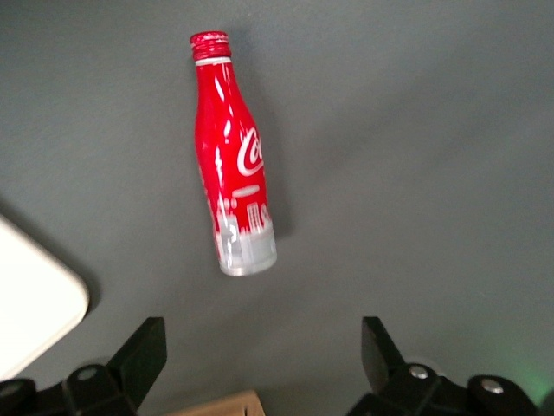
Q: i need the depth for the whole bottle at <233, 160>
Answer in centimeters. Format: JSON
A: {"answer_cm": 23.8}
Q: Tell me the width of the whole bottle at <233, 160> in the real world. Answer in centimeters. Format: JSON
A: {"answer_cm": 4.7}
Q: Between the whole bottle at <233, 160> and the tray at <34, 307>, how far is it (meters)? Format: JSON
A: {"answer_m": 0.243}
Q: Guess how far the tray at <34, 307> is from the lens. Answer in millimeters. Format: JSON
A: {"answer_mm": 307}
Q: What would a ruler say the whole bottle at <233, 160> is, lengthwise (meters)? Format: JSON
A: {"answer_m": 0.178}
